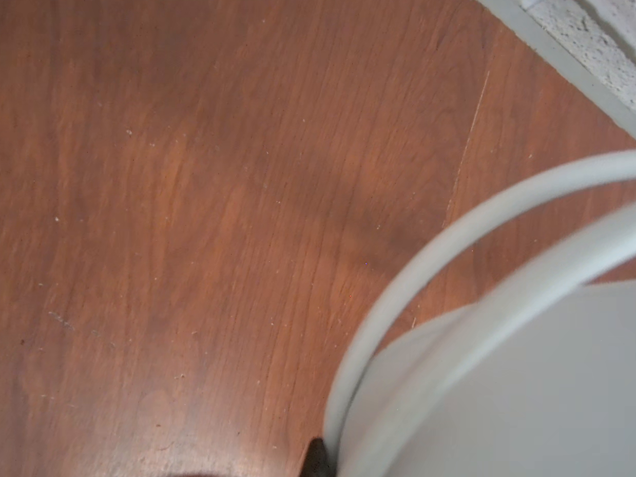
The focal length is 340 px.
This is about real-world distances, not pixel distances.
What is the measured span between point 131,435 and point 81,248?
0.315 ft

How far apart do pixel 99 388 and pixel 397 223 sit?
0.193 metres

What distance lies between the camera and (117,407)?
0.184 m

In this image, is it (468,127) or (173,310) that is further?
(468,127)

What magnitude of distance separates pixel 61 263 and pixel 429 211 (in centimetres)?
21.7

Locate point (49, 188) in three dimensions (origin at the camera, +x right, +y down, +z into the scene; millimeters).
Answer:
(-123, -21, 169)

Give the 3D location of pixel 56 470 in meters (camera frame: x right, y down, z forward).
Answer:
(-0.130, 0.109, 0.176)

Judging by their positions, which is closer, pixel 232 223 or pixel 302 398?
pixel 232 223

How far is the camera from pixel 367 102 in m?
0.223

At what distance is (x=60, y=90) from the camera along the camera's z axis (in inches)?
6.62

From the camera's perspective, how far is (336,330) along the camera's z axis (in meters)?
0.226

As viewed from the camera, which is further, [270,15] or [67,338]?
[270,15]

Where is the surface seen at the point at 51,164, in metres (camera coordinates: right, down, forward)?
(-0.122, -0.031, 0.169)

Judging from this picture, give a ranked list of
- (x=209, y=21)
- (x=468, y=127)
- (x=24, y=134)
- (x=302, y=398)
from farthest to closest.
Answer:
(x=468, y=127) → (x=302, y=398) → (x=209, y=21) → (x=24, y=134)

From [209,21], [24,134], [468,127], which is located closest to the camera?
[24,134]

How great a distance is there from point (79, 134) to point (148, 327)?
3.69 inches

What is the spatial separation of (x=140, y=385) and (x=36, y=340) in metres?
0.051

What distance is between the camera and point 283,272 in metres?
0.211

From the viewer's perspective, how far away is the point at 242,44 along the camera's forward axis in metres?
0.195

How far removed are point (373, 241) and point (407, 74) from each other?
0.106 m

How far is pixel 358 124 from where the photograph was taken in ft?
0.728

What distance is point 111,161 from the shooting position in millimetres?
177

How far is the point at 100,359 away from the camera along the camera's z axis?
0.180 meters
